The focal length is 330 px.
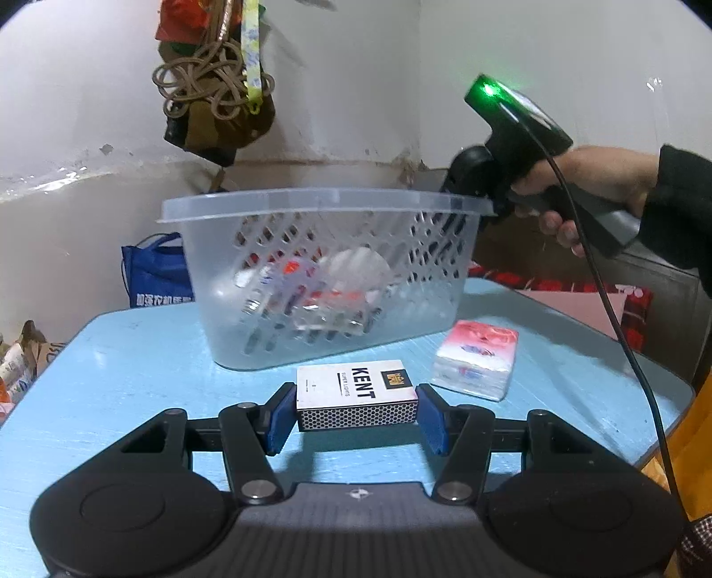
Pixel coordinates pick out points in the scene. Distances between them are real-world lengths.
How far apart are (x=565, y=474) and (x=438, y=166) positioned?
134.2 centimetres

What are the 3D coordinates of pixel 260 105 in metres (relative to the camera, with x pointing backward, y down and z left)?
(-0.602, -0.466, 0.211)

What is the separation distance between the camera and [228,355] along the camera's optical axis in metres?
0.229

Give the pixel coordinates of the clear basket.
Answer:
[312,204]

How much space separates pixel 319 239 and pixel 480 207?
13.5cm

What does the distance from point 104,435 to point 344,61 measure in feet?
4.101

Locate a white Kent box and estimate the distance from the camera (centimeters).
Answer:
[357,392], 13.7 centimeters

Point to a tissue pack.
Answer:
(475,359)

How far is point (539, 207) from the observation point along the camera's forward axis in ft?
0.732

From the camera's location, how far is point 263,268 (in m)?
0.211

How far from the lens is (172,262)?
2.318 feet

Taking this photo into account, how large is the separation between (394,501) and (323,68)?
1214mm

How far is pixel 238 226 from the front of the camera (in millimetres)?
191

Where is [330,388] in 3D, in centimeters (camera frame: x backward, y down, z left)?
(-13.9, 3.0, 1.1)

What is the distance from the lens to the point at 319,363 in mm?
252

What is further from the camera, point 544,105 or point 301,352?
point 544,105

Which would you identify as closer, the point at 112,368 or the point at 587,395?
the point at 587,395

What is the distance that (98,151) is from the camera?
58.5cm

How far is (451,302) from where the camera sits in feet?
0.961

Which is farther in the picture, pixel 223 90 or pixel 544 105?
pixel 544 105
